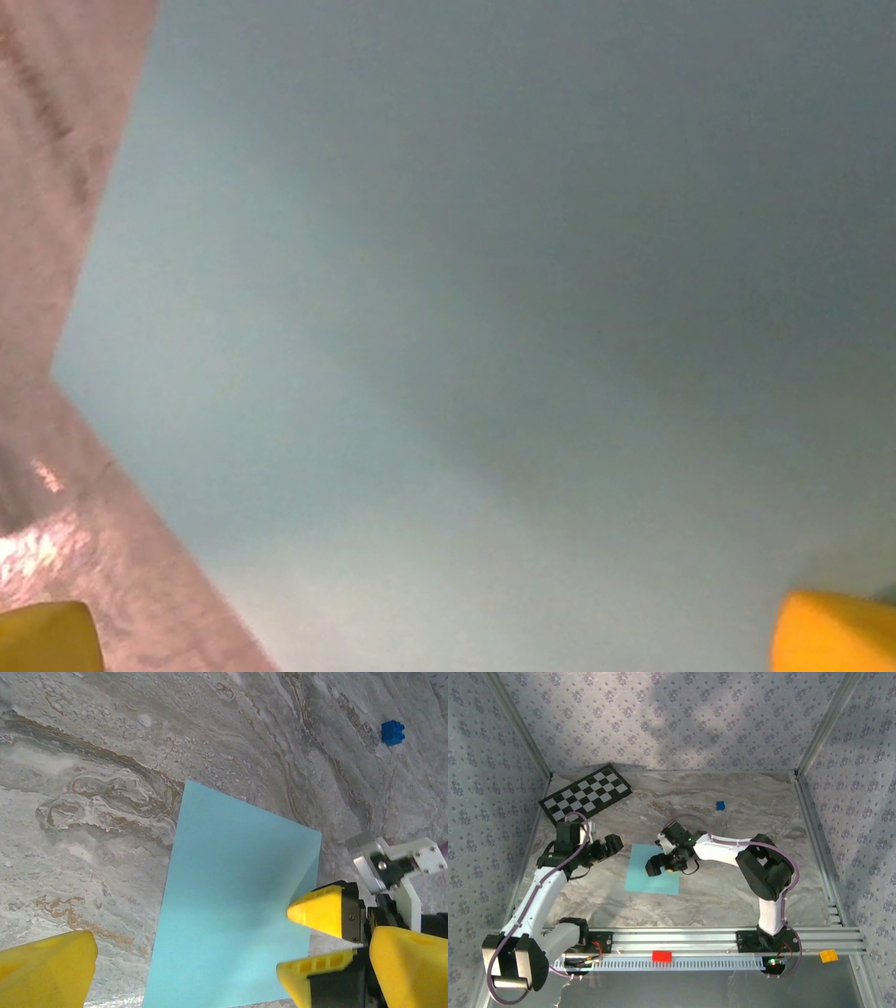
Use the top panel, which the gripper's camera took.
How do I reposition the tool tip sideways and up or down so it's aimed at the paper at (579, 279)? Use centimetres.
Right: 2.0 cm, up: 3.7 cm.
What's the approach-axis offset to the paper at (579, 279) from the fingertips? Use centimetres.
Roughly 2.8 cm.
